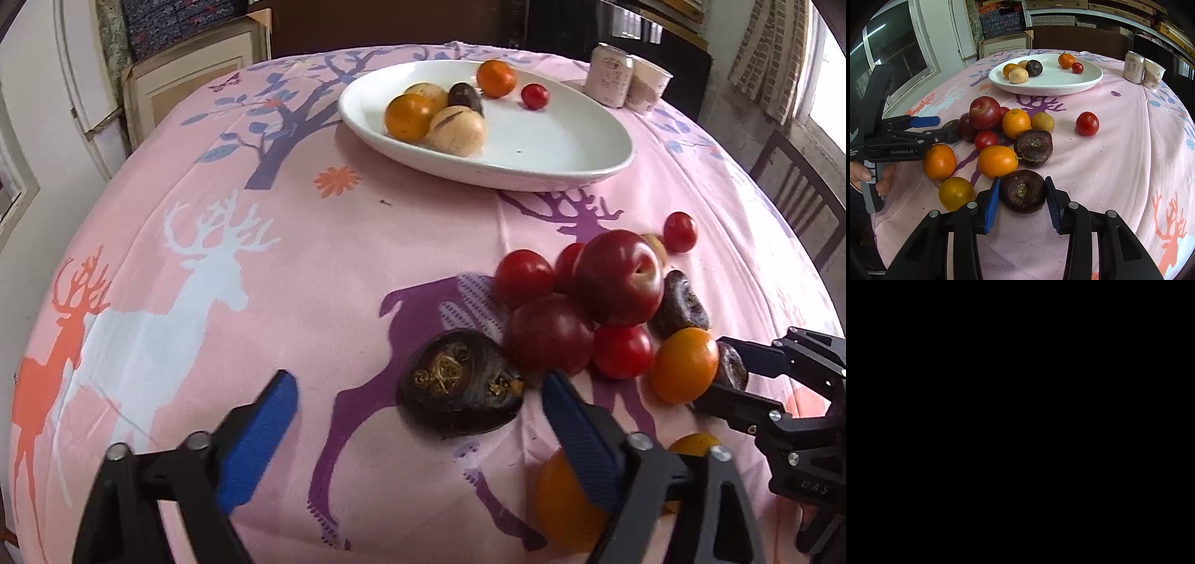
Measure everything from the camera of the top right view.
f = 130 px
How far is the large red plum at (985,113) located from point (969,181)? Tell me briefly. -> Best guess: 0.079 meters.
Note to self: check how much farther point (965,101) is from the camera than the white plate at (1065,85). Answer in a sentence. -> The gap is 0.097 meters.
Report the depth value at the large red plum at (985,113). Answer in a sentence. -> I'd estimate 0.137 meters.
What depth would a depth sensor at the camera report for the lone red tomato at (1087,123)? Tell me briefly. -> Maybe 0.144 meters.
What's the straight distance from the white plate at (1065,85) over to the lone red tomato at (1087,123)? Tell me briefly. -> Around 0.069 meters, point to point.
How far into the scene is point (1065,195), counting from the camera? Tell me briefly. -> 0.086 meters, roughly.
What is the direct line distance between point (958,86) and point (1091,49)? Tell me briefly. -> roughly 1.036 meters
Is point (969,181) further away from the camera than point (1091,49)? -> Nope.
